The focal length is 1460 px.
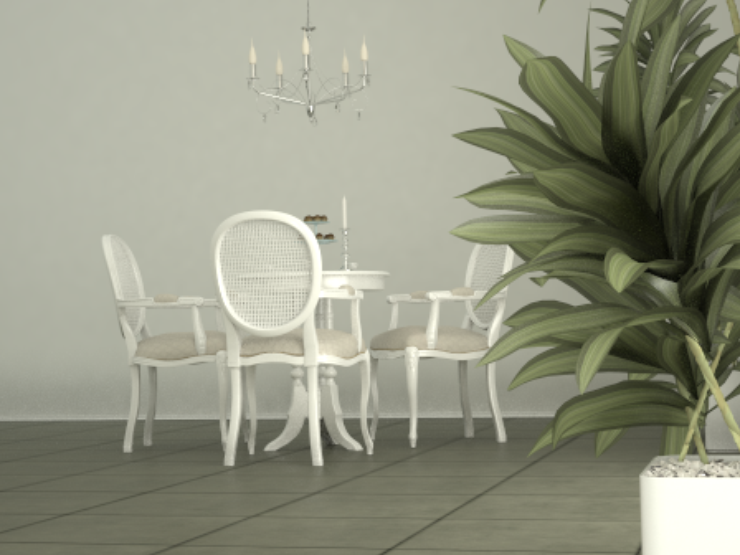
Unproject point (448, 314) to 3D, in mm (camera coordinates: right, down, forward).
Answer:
(493, 233, 9164)

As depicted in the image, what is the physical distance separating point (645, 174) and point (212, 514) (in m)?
2.96

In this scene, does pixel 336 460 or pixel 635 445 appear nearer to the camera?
pixel 336 460

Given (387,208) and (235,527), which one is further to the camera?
(387,208)

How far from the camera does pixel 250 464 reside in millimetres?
6156

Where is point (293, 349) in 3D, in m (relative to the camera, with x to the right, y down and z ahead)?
(-0.32, 0.30, 6.12)

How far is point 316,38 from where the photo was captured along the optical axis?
9446 mm

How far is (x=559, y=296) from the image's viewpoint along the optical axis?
898 centimetres

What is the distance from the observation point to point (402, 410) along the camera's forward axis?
9.23 metres

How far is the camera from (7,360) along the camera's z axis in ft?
32.7

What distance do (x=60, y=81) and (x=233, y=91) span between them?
1263 millimetres

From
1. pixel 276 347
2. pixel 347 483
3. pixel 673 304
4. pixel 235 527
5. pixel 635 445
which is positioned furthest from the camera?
pixel 635 445

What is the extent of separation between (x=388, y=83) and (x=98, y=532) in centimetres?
560

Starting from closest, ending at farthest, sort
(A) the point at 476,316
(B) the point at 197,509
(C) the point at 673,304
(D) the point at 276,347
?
(C) the point at 673,304, (B) the point at 197,509, (D) the point at 276,347, (A) the point at 476,316

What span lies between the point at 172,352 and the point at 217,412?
2681 millimetres

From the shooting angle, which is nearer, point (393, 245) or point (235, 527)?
point (235, 527)

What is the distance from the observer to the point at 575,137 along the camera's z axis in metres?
1.80

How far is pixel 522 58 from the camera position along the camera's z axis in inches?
74.7

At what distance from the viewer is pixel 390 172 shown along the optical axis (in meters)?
9.29

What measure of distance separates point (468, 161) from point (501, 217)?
732 cm

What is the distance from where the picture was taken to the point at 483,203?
195 centimetres

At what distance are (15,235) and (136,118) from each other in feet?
3.87

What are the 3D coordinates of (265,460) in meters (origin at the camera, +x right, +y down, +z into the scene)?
(-0.46, 0.80, 6.38)
